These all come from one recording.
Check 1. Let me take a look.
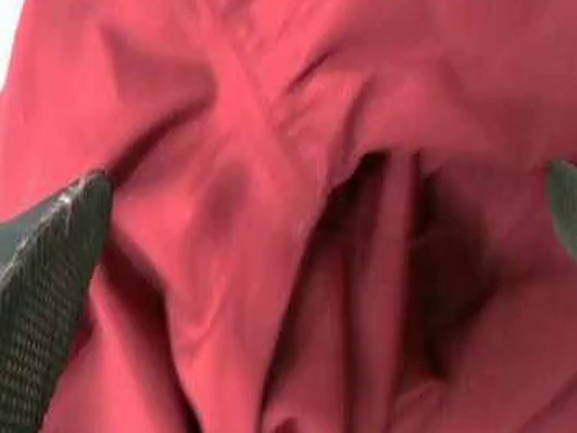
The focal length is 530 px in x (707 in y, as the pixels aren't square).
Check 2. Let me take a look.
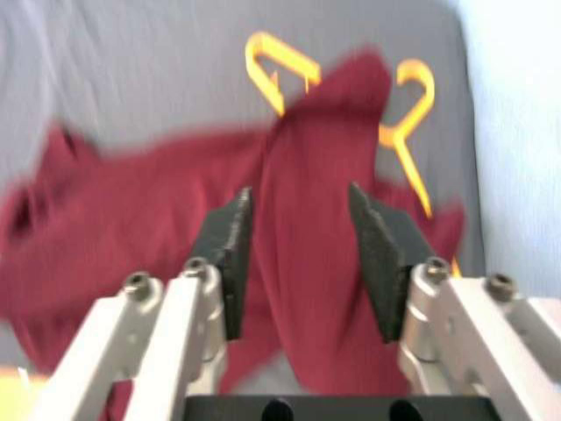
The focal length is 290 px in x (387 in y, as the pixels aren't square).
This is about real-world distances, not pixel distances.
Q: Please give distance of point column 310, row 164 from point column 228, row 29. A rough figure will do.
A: 251 mm
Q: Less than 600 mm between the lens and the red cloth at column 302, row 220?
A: yes
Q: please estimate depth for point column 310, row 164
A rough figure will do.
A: 389 mm
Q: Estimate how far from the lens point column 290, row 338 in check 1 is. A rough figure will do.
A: 145 mm
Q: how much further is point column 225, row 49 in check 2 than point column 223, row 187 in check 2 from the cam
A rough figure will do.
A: 98 mm
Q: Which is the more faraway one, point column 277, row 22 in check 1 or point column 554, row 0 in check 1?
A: point column 277, row 22 in check 1
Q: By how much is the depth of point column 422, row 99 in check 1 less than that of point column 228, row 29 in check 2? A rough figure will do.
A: 351 mm
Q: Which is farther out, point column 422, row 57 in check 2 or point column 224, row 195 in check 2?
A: point column 422, row 57 in check 2
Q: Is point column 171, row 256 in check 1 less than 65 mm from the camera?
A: no
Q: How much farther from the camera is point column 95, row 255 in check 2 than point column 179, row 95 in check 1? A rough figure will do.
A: 188 mm
